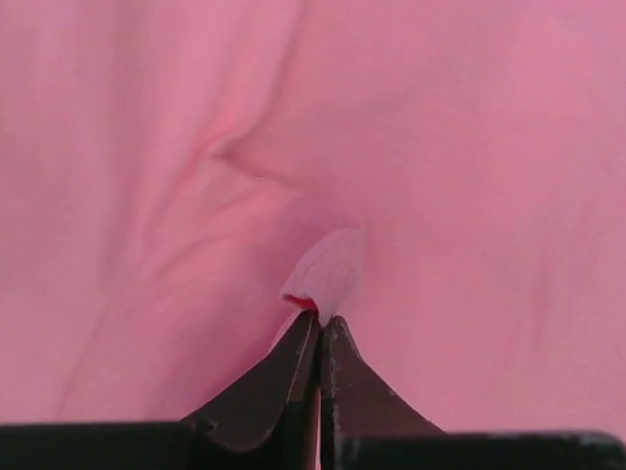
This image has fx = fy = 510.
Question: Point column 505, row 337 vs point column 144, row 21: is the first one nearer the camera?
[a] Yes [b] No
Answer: b

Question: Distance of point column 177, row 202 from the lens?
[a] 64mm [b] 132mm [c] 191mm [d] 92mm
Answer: c

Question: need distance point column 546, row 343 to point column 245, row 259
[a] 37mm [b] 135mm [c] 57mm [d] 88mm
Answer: b

